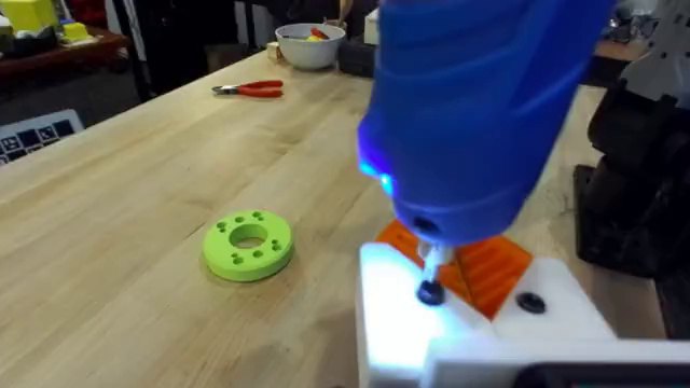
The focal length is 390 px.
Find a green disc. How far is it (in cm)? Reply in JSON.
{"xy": [243, 263], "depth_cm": 36.5}
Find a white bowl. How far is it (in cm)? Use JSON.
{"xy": [309, 55], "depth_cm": 81.9}
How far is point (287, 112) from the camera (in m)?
0.683
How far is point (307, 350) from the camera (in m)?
0.316
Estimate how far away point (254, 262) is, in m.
0.366
